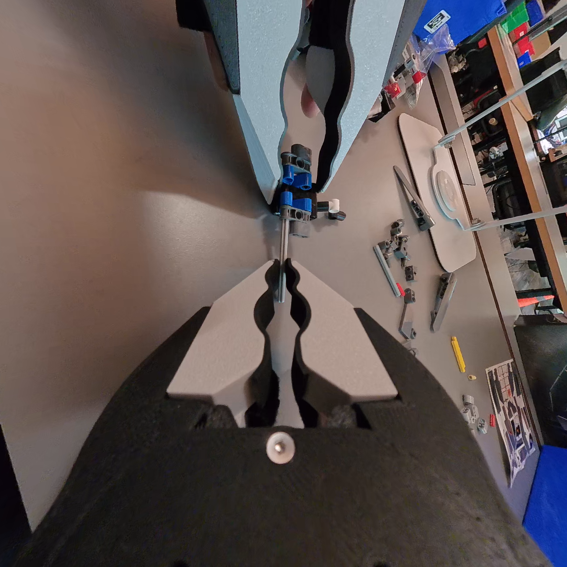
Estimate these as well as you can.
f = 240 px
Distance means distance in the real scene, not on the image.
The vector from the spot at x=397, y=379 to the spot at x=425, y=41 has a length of 66.0 cm.
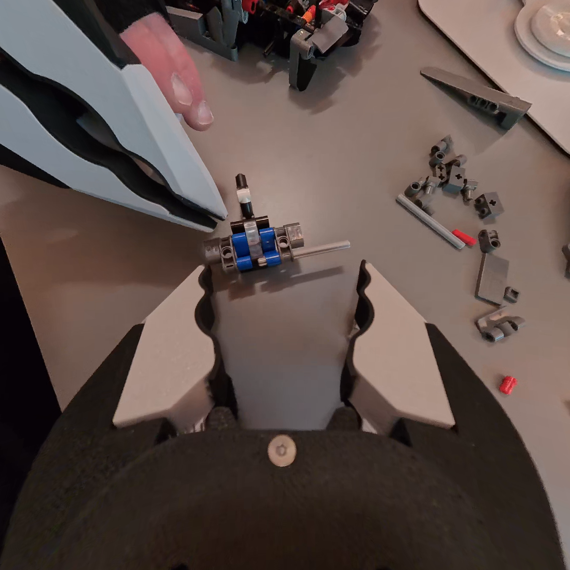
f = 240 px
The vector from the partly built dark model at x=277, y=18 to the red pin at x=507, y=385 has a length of 29.5 cm.
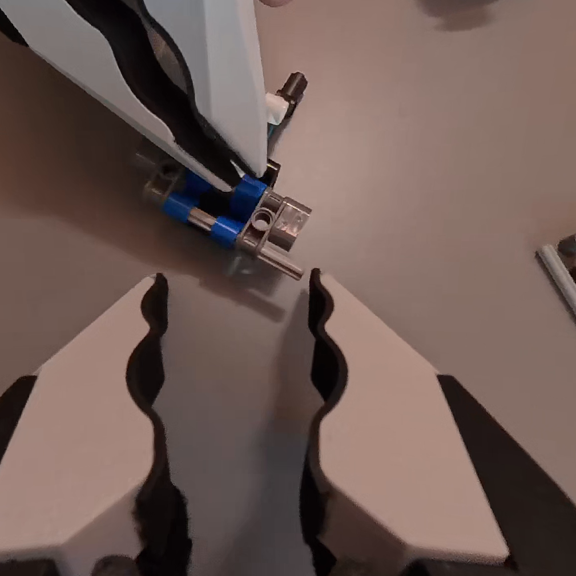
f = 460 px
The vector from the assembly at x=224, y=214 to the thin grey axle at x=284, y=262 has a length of 2.6 cm.
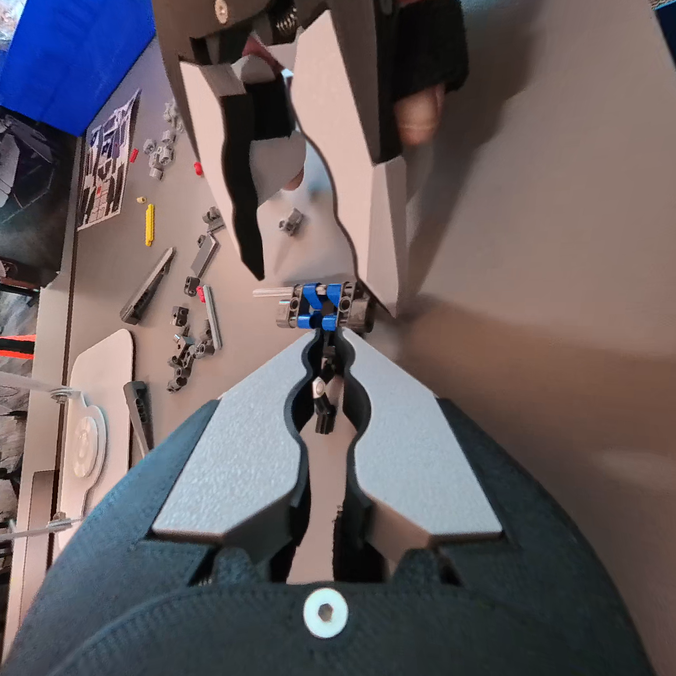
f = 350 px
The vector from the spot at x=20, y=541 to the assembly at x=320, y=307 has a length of 61.2 cm.
